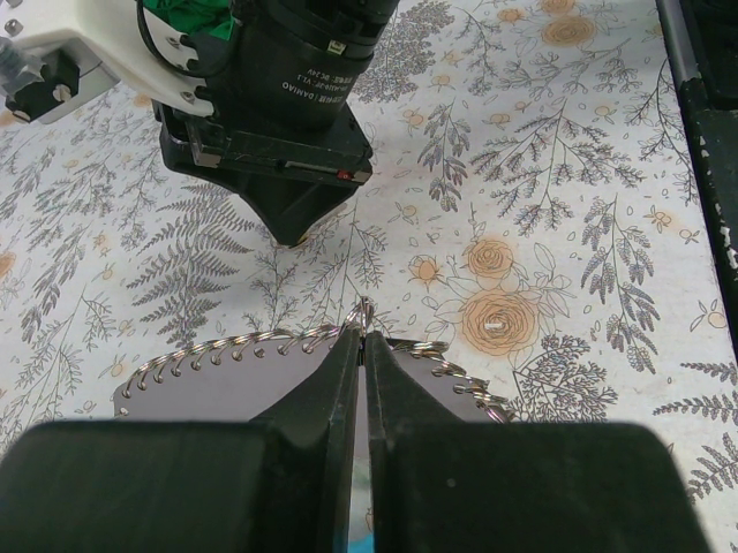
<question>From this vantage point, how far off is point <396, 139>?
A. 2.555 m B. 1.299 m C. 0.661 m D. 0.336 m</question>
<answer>D.</answer>
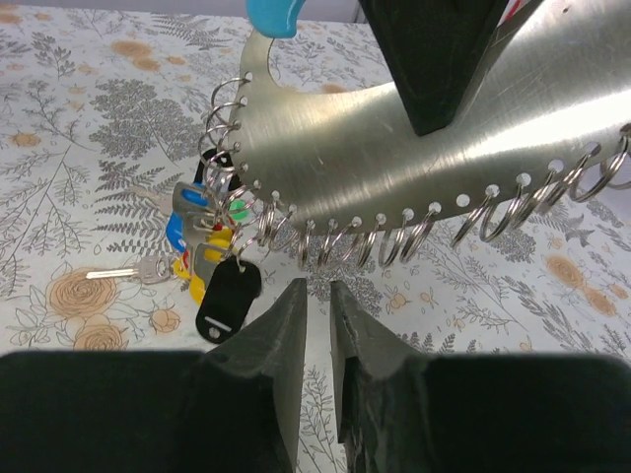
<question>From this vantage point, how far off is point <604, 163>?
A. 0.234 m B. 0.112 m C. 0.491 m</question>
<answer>B.</answer>
